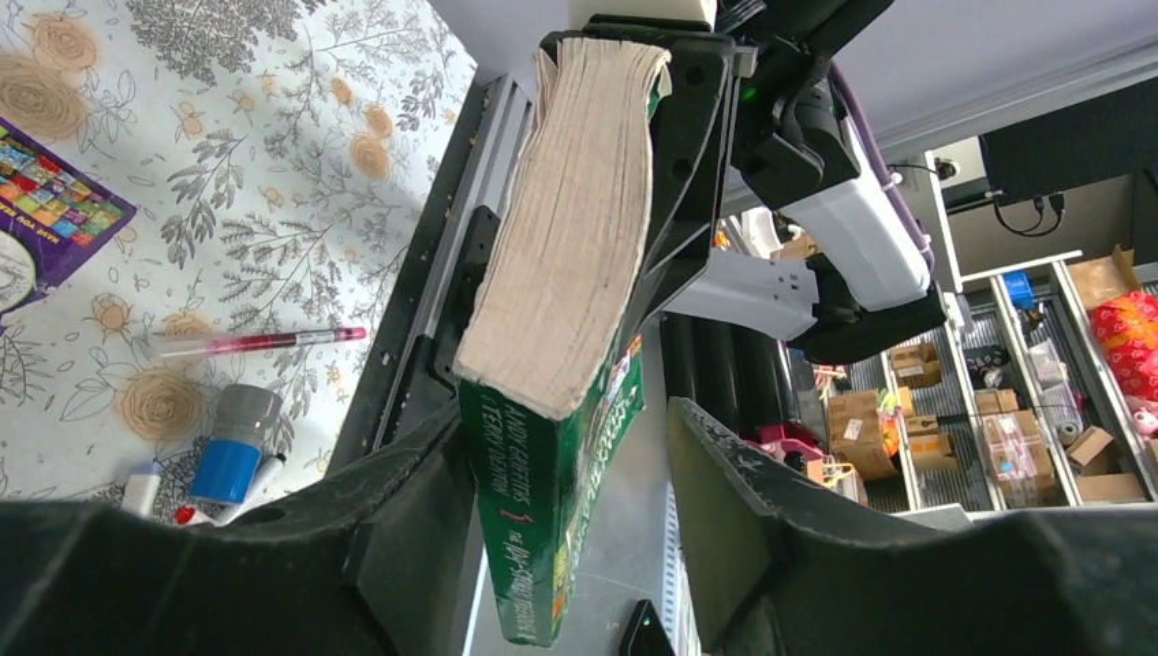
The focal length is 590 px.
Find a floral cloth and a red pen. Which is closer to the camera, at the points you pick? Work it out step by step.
Floral cloth: pixel (254, 112), depth ~ 41.0 cm
Red pen: pixel (194, 347), depth ~ 33.4 cm
Depths: 33.4 < 41.0
Closer: red pen
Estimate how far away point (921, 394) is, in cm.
382.8
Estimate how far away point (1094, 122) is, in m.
0.741
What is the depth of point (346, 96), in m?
0.486
